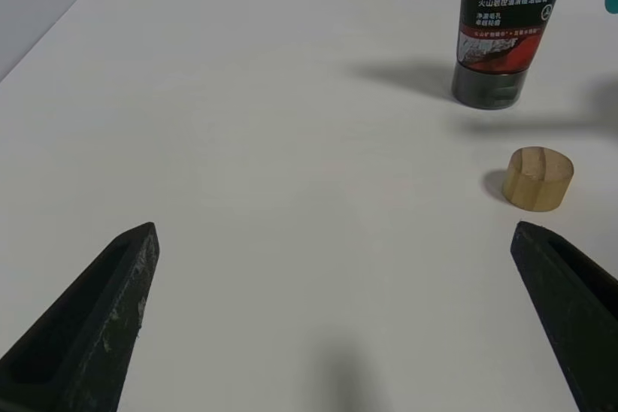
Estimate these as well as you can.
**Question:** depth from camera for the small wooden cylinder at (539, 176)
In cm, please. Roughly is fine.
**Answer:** 25

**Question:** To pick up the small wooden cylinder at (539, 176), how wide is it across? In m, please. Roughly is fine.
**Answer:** 0.03

